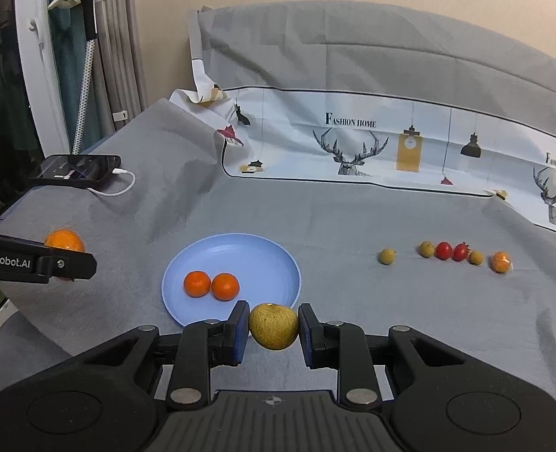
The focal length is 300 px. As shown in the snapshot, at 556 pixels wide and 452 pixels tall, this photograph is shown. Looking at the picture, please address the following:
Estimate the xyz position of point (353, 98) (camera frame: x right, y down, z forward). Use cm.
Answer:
(18.4, -31.2, 66.7)

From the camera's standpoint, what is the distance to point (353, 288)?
0.435 m

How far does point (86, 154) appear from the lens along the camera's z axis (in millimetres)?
416

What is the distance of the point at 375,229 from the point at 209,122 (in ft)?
1.395

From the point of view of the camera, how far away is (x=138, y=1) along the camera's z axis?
2.616 feet

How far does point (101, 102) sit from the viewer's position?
0.815 m

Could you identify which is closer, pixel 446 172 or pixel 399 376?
pixel 399 376

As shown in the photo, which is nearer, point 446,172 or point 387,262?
point 387,262

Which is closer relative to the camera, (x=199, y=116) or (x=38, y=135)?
(x=199, y=116)

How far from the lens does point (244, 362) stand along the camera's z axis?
13.33 inches

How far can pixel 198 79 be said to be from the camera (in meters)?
0.584

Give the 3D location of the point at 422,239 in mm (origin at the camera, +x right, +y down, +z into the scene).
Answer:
(273, 23, 517)

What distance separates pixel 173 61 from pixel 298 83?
1.833 ft

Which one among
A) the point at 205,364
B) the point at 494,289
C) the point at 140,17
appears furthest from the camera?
the point at 140,17

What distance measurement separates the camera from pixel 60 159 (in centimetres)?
40.1

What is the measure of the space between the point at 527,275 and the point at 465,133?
375 mm

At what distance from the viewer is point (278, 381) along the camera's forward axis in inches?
12.54

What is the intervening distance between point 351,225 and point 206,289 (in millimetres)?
296

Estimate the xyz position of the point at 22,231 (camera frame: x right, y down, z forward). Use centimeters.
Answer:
(-33.4, 0.2, 28.4)

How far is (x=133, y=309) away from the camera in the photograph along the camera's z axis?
14.34 inches

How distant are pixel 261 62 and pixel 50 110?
0.831m

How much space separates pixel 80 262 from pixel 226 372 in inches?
9.89

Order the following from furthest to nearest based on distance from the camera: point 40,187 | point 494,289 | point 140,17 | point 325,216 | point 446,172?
point 140,17 > point 446,172 > point 325,216 > point 494,289 > point 40,187
